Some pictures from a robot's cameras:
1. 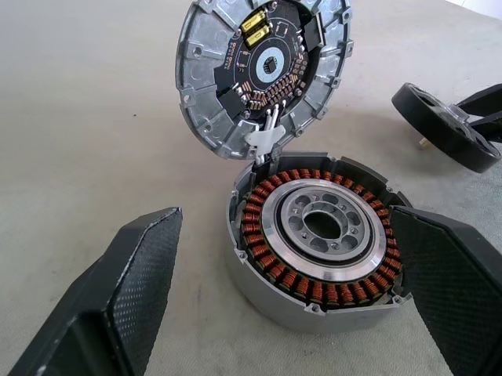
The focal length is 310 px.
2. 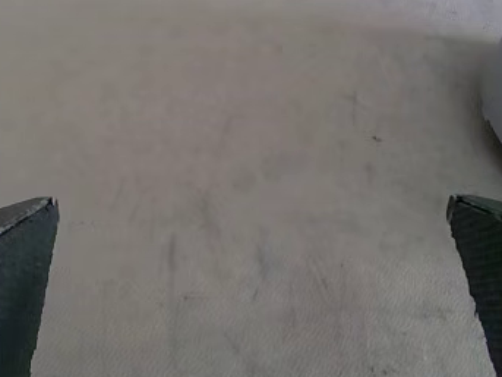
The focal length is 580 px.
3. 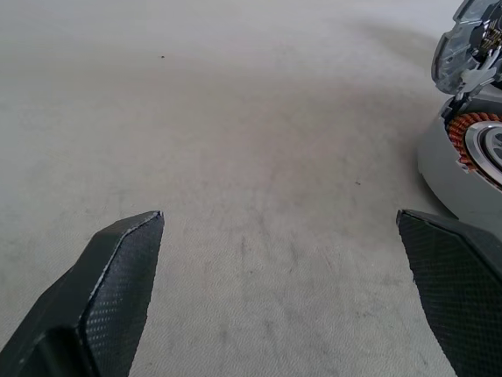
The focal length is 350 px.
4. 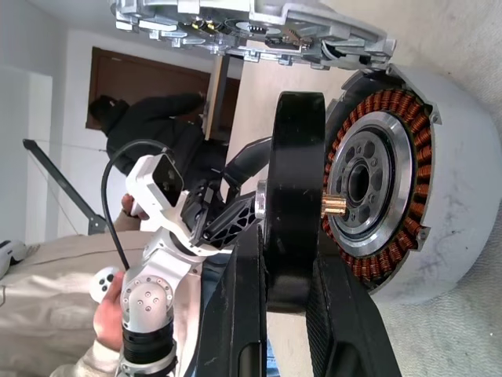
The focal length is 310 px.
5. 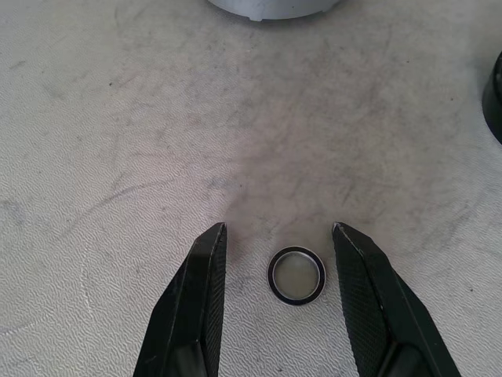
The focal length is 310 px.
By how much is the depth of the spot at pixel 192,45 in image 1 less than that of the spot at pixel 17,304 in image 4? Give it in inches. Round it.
21 inches
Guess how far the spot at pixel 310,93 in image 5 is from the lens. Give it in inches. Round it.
5 inches
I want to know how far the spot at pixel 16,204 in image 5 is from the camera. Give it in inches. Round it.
5 inches
